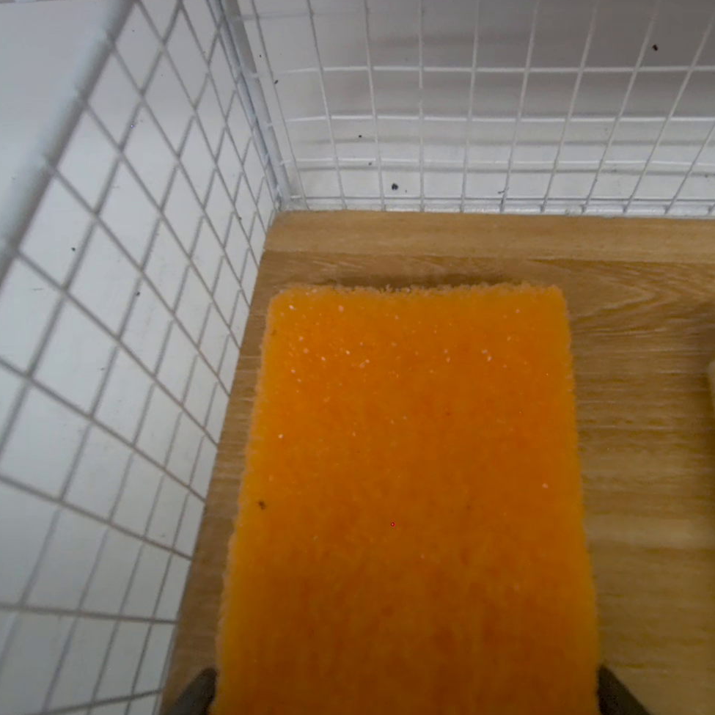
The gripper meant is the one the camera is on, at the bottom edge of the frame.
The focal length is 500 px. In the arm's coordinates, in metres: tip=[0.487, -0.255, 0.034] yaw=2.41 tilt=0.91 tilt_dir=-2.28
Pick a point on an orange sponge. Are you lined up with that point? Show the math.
Orange sponge: at (413, 549)
Going straight down, the gripper lands at: (394, 694)
Gap right in the picture ≈ 0.004 m
Gap up in the picture ≈ 0.022 m
Picture right, in the arm's axes = (cos(yaw), sin(yaw)) = (cos(2.41), sin(2.41)) = (-0.744, 0.668)
Picture up, in the arm's axes = (-sin(yaw), cos(yaw)) = (-0.668, -0.744)
Move = gap right · picture right + gap up · picture up = 0.004 · (-0.744, 0.668) + 0.022 · (-0.668, -0.744) = (-0.018, -0.014) m
Target = tip + move = (0.487, -0.255) + (-0.018, -0.014) = (0.469, -0.269) m
Distance to move = √((-0.018)² + (-0.014)²) = 0.023 m
Lined up (within 0.02 m)? 0.023 ≥ 0.02, so no
